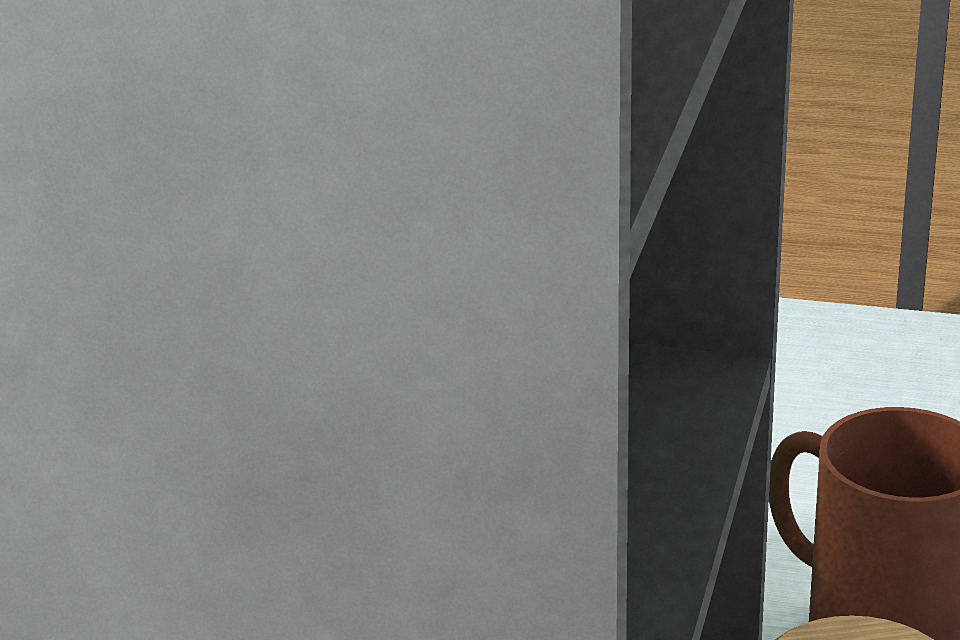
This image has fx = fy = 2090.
Which lies at the greater depth: the point at (845, 403) or the point at (454, 401)?
the point at (845, 403)
Please give distance of the point at (821, 121) from the mug at (877, 530). No need to be exact.
approx. 112 inches
Range to the point at (24, 183)? No need to be exact.
approx. 19 inches
how far the point at (454, 401) from the point at (799, 461)
No need to be exact.
approx. 26 inches
Could you estimate how far the mug at (877, 530) is from the camera? No need to be exact.
approx. 36 inches
Find the distance between the point at (821, 121) and the camera. No need to be exact.
approx. 145 inches
Which of the two, the point at (607, 237) or the point at (799, 461), is further from the camera?
the point at (799, 461)
